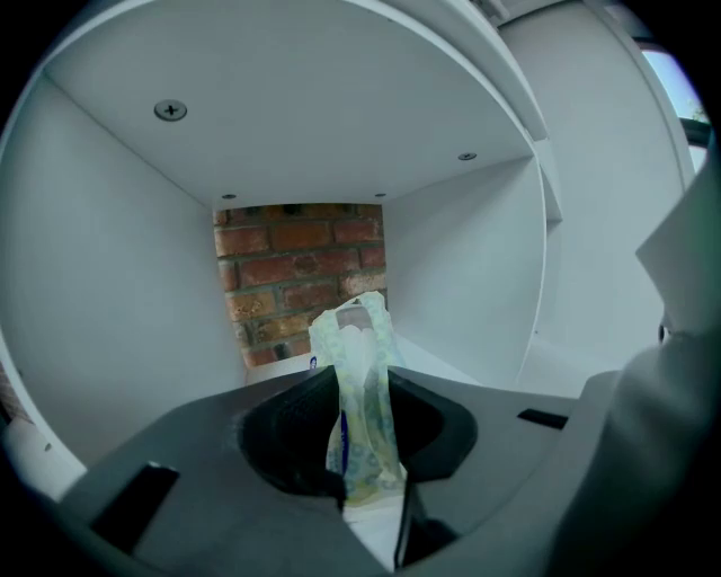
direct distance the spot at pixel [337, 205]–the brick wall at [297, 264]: 5.7 inches
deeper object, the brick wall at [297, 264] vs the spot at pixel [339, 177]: the brick wall at [297, 264]
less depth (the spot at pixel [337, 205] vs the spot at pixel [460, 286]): the spot at pixel [460, 286]
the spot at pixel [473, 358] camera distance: 6.6 inches
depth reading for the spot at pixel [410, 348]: 10.0 inches
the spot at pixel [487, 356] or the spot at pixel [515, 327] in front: the spot at pixel [515, 327]
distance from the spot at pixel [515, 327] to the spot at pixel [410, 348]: 6.2 inches
